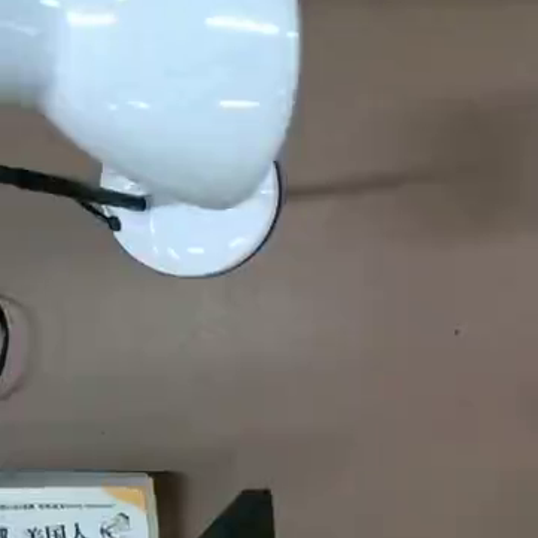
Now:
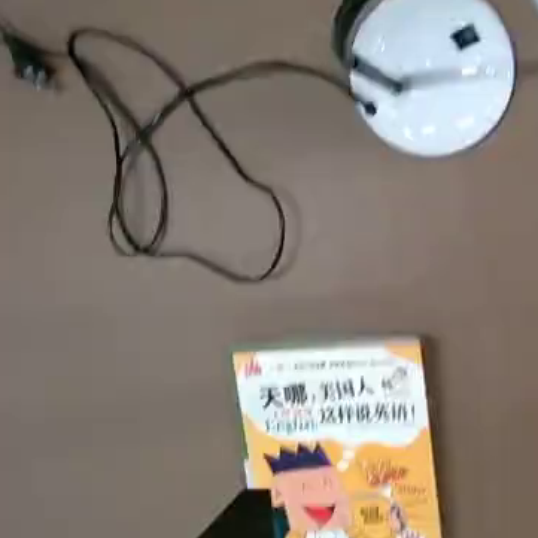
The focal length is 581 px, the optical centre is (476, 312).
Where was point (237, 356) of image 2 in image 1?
out of view
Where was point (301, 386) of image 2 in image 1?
[3, 531]
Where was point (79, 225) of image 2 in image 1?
out of view
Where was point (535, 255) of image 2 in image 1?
[293, 389]
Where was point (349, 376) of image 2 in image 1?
[61, 521]
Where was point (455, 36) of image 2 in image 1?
hidden
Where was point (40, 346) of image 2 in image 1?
out of view
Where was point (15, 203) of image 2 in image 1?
out of view
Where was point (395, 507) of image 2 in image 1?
out of view
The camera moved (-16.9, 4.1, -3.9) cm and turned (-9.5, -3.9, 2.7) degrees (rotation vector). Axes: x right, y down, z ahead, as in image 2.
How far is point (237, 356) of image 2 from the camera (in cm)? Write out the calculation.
In image 1: out of view, so can't triangulate
Depth: about 53.7 cm
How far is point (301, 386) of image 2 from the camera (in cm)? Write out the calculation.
In image 1: (3, 531)
Lens distortion: too large to triangulate
Depth: about 53.4 cm
